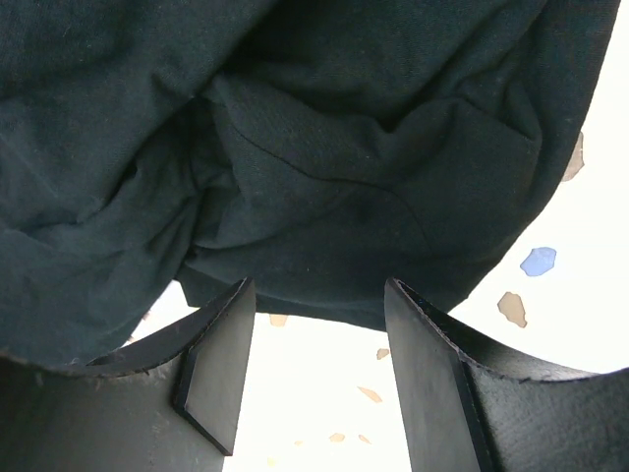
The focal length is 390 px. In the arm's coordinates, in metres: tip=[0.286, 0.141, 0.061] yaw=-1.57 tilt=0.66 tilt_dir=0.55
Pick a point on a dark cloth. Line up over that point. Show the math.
Dark cloth: pixel (324, 147)
Where the gripper would land: (345, 260)
Gap right in the picture ≈ -0.001 m
Gap up in the picture ≈ 0.052 m
Picture right, in the arm's axes = (cos(yaw), sin(yaw)) = (cos(-1.57), sin(-1.57)) = (0.001, -1.000)
Picture up, in the arm's axes = (-sin(yaw), cos(yaw)) = (1.000, 0.001)
Move = gap right · picture right + gap up · picture up = -0.001 · (0.001, -1.000) + 0.052 · (1.000, 0.001) = (0.052, 0.001) m
Target = tip + move = (0.286, 0.141) + (0.052, 0.001) = (0.338, 0.142) m
Length of the move = √(0.052² + 0.001²) = 0.052 m
Lined up before the move (within 0.02 m)? 0.052 ≥ 0.02, so no
